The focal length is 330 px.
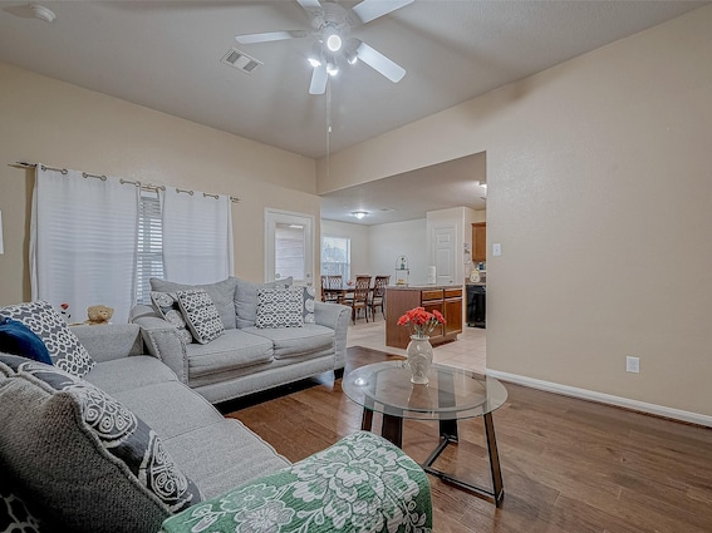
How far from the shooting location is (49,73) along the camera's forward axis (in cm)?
305

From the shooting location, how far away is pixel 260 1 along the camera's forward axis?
2.21 m

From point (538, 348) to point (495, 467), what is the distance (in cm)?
178

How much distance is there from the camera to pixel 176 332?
2.28m

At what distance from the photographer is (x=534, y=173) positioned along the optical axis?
300 cm

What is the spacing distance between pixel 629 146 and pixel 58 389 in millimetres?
3454

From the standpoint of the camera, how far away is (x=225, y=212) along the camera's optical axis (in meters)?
4.20

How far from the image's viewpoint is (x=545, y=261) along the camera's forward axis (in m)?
2.94

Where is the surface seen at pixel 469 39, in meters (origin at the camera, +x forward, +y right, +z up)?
(2.51, 0.86, 1.73)

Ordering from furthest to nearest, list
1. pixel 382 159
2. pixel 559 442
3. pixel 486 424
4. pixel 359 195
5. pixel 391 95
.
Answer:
pixel 359 195
pixel 382 159
pixel 391 95
pixel 559 442
pixel 486 424

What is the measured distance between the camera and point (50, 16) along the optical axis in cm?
236

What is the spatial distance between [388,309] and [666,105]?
3.43 m

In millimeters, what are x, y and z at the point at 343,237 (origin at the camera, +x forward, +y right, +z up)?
(8910, -319, 770)

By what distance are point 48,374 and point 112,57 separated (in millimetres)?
3240

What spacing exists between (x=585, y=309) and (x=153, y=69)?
13.9ft

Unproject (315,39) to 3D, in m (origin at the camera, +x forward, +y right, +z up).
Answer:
(2.44, -0.29, 1.66)

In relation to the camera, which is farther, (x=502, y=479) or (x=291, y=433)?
(x=291, y=433)

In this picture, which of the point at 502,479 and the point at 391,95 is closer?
the point at 502,479

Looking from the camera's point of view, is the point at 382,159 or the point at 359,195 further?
the point at 359,195

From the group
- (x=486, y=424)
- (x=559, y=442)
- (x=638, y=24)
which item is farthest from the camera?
(x=638, y=24)

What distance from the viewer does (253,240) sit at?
454cm

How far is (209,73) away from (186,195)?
1408 mm

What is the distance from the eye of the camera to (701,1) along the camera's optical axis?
2177 mm
